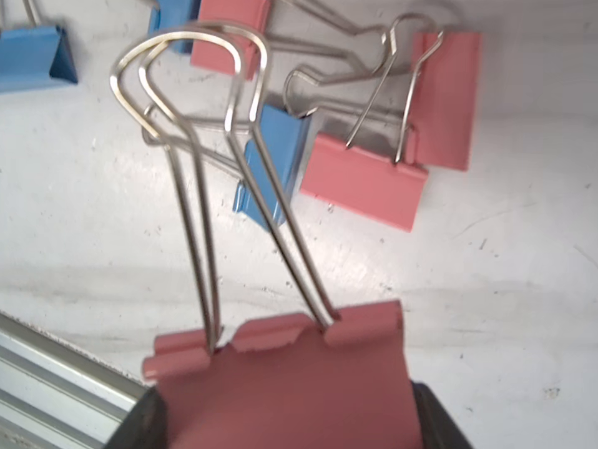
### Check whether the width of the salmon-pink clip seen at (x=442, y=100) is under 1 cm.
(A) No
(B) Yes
(A)

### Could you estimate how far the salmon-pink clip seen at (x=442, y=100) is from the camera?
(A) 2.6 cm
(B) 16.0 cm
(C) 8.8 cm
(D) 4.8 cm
(B)

